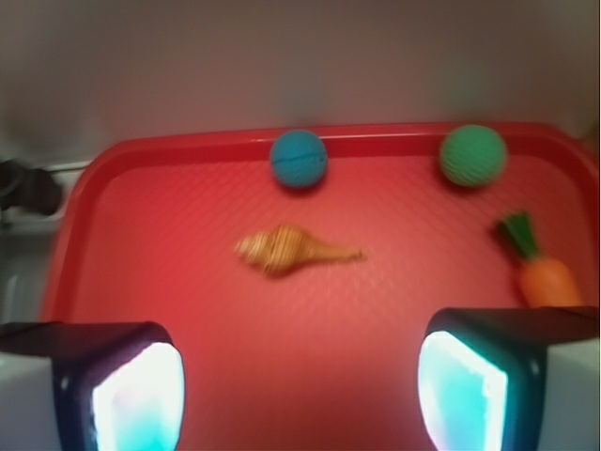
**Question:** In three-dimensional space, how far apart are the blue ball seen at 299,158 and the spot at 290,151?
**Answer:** Approximately 0.8 centimeters

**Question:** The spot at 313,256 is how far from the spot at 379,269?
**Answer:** Approximately 4.9 centimeters

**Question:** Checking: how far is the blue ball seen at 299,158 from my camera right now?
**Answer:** Approximately 23.1 centimeters

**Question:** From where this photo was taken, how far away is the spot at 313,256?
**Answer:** Approximately 22.8 centimeters

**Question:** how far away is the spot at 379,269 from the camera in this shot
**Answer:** Approximately 22.4 centimeters

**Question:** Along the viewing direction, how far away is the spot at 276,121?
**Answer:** Approximately 26.1 centimeters

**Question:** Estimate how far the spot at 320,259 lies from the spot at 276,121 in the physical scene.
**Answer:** Approximately 12.2 centimeters

